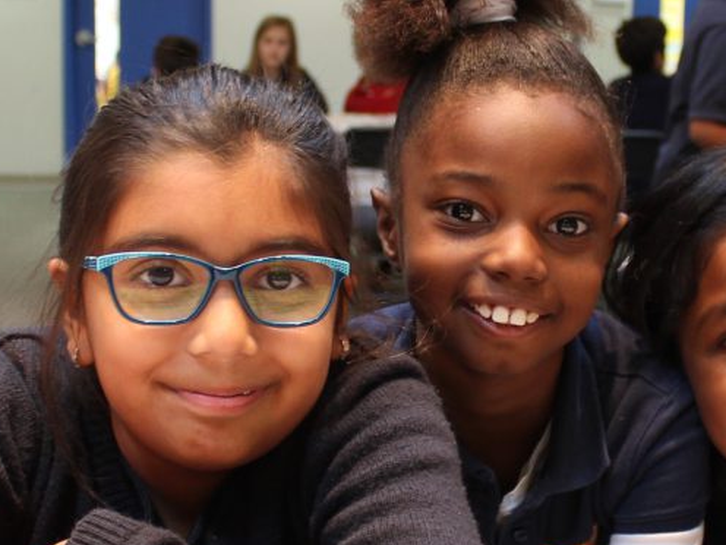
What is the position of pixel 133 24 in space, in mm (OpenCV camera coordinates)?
(-1728, -1879, 10044)

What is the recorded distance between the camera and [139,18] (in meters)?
10.0

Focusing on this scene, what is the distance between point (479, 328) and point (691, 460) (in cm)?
24

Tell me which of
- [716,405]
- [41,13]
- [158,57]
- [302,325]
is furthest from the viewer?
[41,13]

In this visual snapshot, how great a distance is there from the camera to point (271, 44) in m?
6.99

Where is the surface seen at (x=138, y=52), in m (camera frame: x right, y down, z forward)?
(-1.71, -1.68, 10.13)

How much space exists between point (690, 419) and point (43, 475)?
594 millimetres

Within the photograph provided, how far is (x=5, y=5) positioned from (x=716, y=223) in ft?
31.1

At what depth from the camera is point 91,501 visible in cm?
104

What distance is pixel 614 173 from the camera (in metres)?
1.27

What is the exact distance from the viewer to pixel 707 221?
1.23m

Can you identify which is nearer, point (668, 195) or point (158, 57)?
point (668, 195)

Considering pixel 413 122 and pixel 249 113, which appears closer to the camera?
pixel 249 113

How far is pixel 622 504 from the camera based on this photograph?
3.92 feet

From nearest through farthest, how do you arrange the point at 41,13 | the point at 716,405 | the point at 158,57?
the point at 716,405
the point at 158,57
the point at 41,13

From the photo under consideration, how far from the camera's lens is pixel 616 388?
126 centimetres

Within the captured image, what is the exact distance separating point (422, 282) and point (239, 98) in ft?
0.93

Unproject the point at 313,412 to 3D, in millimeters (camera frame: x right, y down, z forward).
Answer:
(-39, 112, 1029)

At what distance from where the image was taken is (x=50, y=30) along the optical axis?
998 cm

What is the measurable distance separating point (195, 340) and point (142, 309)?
0.05m

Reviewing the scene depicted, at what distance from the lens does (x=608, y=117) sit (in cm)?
129

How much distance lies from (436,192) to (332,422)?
34 cm
